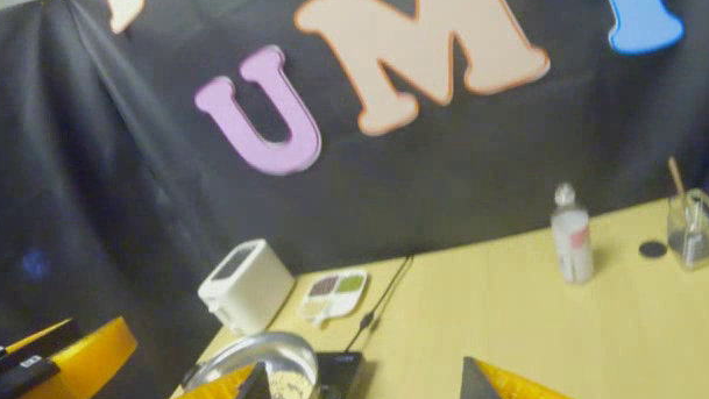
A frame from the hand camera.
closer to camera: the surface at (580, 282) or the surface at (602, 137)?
the surface at (580, 282)
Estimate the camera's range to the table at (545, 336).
approx. 0.28 metres
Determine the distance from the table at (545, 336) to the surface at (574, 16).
approx. 0.44 metres
